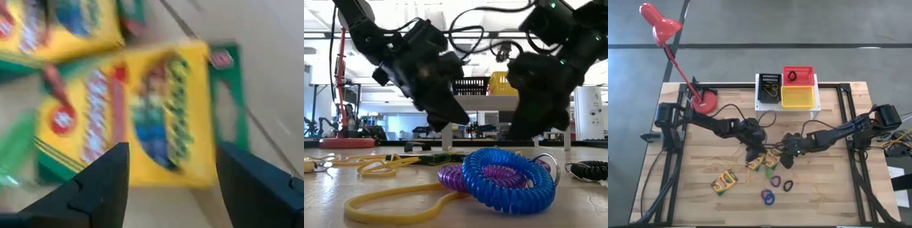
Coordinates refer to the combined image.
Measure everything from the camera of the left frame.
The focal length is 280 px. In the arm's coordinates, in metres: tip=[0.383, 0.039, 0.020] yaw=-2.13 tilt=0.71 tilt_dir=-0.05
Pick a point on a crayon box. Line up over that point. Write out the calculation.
Crayon box: pixel (136, 120)
Going straight down, the gripper lands at: (192, 160)
Error right in the image ≈ -0.028 m
Error up in the image ≈ 0.020 m
Image right, in the arm's axes = (cos(yaw), sin(yaw)) = (cos(-2.13), sin(-2.13)) = (-0.531, -0.848)
Image up, in the arm's axes = (-sin(yaw), cos(yaw)) = (0.848, -0.531)
Move = error right × image right + error up × image up = -0.028 × (-0.531, -0.848) + 0.020 × (0.848, -0.531) = (0.032, 0.013) m
Goal = tip + move = (0.383, 0.039) + (0.032, 0.013) = (0.415, 0.052) m
Length of the move = √(0.032² + 0.013²) = 0.035 m
Lined up before moving (within 0.02 m)? 0.035 ≥ 0.02, so no
